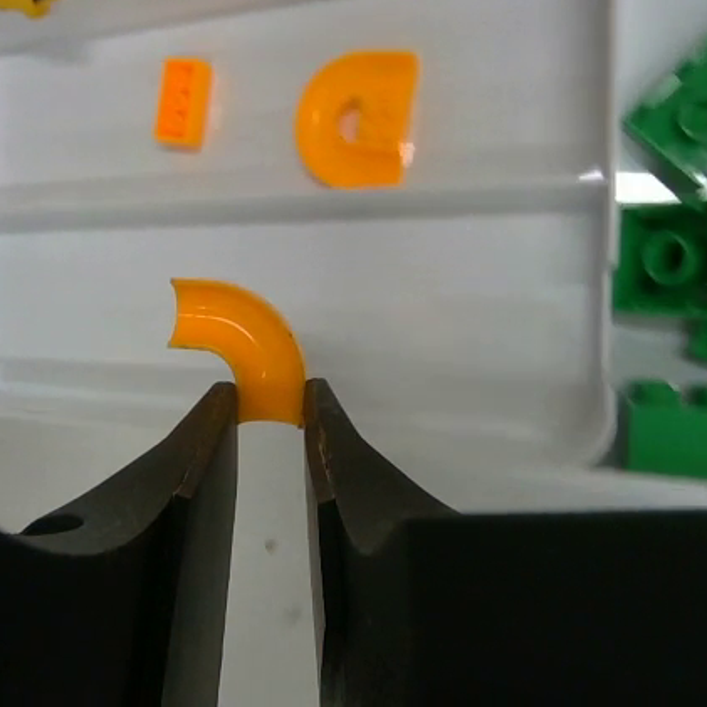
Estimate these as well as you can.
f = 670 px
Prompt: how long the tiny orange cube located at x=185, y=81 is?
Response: 3 centimeters

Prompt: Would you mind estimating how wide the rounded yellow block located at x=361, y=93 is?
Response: 4 centimeters

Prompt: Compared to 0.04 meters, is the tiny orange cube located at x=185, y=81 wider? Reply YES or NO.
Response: NO

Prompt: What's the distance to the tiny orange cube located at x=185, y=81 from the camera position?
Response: 25 centimeters

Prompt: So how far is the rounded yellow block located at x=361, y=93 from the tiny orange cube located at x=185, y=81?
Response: 7 centimeters

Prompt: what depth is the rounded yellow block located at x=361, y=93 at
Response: 23 centimeters

